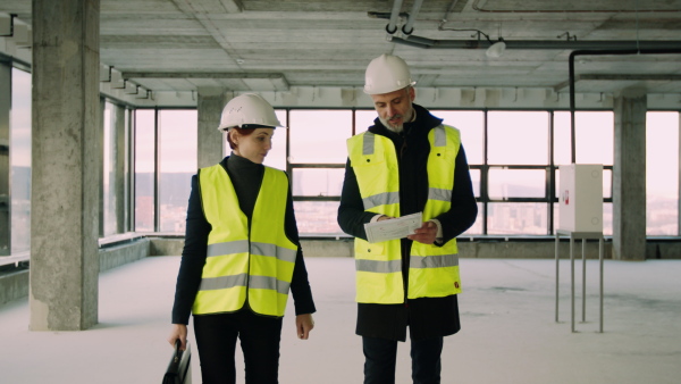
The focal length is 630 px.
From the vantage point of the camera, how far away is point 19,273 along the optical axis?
7391mm

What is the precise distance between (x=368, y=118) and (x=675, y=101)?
610 cm

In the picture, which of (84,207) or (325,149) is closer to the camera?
(84,207)

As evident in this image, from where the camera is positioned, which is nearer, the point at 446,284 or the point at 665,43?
the point at 446,284

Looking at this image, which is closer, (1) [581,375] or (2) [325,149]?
(1) [581,375]

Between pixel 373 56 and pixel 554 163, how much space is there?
5.18m

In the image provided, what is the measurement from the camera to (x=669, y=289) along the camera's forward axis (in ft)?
27.2

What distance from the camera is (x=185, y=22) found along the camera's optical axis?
757cm

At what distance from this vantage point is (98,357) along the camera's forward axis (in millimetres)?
4691

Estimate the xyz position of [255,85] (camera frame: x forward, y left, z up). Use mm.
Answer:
(11844, 1579, 1982)

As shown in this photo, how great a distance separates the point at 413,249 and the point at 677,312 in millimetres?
5559

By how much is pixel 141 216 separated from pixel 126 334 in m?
8.00

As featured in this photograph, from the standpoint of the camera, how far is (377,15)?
6855 mm

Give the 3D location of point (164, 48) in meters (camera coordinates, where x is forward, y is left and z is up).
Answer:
(8.98, 2.50, 2.03)

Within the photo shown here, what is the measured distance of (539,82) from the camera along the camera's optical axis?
459 inches

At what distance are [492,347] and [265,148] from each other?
133 inches

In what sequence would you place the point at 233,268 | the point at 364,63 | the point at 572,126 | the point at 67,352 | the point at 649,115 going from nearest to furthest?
the point at 233,268 < the point at 67,352 < the point at 572,126 < the point at 364,63 < the point at 649,115

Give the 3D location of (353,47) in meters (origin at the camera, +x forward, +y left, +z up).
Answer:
(8.86, -0.18, 2.02)

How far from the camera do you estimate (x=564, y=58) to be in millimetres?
9445

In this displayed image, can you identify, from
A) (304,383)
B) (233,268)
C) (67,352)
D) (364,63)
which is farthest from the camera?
(364,63)

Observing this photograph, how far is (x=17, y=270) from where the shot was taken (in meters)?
7.49

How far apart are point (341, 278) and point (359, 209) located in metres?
6.86

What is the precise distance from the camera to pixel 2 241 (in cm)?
790
